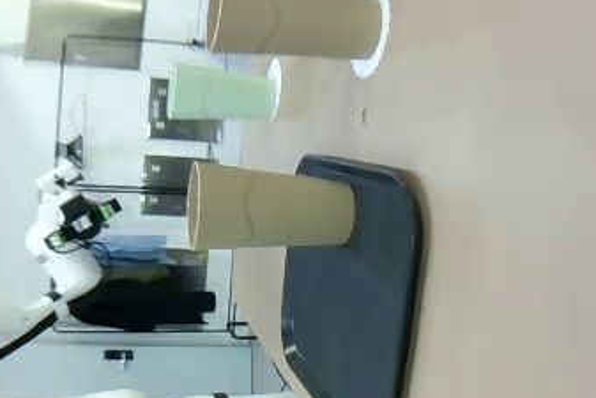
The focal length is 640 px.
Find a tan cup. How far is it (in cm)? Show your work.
Location: (236, 206)
Edge pixels: (271, 172), (271, 244)
Size in the image = 244 - 172 = 72 px
Real size ≈ 6.9 cm
Depth = focal length * real size / size in the image = 640 * 6.9 / 72 = 61.3 cm
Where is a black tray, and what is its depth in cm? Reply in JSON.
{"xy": [347, 294], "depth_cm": 63.7}
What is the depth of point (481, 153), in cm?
41.9
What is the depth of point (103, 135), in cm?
408.7
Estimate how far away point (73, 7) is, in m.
3.803
